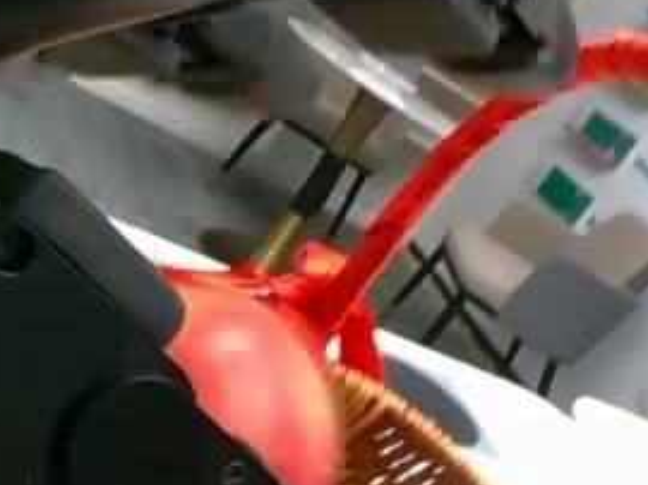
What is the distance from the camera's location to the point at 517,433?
0.62 metres

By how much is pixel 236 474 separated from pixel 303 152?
3.67m

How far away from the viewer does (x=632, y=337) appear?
10.723ft

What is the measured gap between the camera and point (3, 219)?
0.09 metres

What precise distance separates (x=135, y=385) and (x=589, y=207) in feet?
12.04

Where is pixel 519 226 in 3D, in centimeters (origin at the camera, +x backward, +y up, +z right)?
(-356.2, 6.0, 74.0)

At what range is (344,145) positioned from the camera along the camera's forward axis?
124.53 inches

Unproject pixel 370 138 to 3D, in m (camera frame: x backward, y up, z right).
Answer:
(-3.223, 0.356, 0.161)

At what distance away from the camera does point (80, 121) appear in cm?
307.2

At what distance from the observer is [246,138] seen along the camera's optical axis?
3750 millimetres

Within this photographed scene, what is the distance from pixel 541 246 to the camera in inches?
136.92

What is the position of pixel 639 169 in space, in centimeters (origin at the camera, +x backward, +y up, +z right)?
(-346.1, 27.3, 117.5)

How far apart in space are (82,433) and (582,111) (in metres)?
3.90

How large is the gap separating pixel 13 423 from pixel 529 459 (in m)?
0.54

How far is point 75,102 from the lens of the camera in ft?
10.58

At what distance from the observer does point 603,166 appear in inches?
142.51

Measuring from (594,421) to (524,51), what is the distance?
0.65 m
